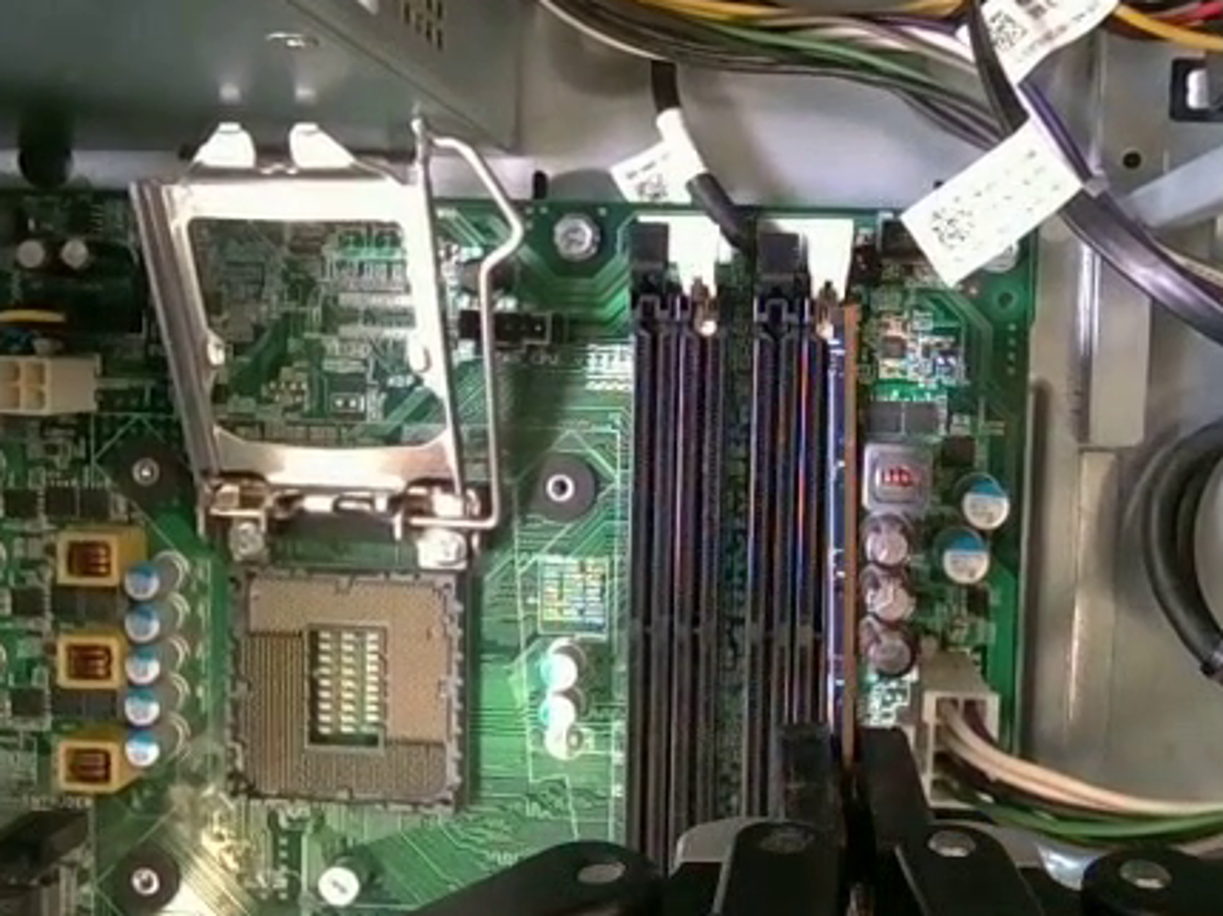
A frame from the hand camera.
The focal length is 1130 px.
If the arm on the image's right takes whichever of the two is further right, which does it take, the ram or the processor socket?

the ram

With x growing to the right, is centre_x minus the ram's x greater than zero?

no

